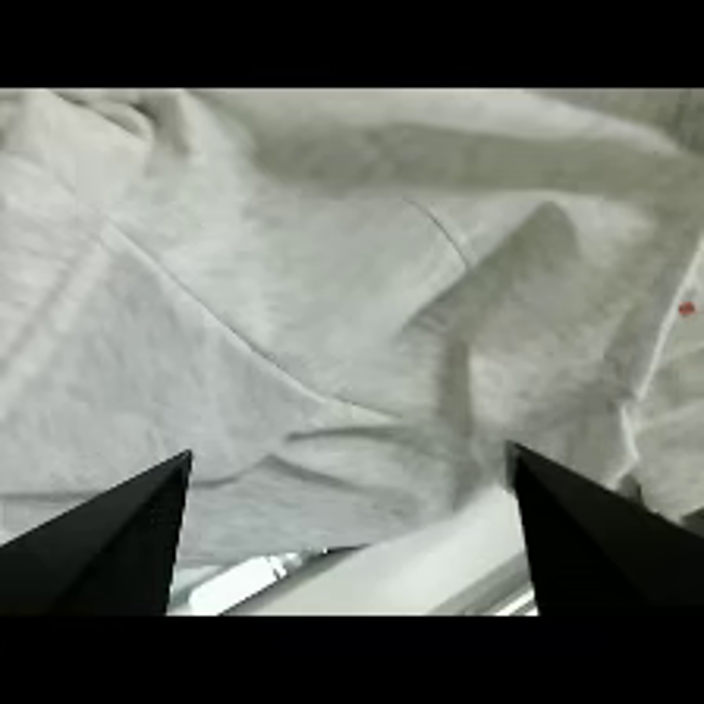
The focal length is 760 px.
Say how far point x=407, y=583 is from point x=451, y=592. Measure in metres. About 0.032 m
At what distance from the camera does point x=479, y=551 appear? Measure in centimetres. About 43.4 cm
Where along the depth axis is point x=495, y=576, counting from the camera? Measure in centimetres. About 44.3 cm
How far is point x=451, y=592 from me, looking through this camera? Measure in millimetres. About 433 mm
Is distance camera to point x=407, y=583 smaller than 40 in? Yes
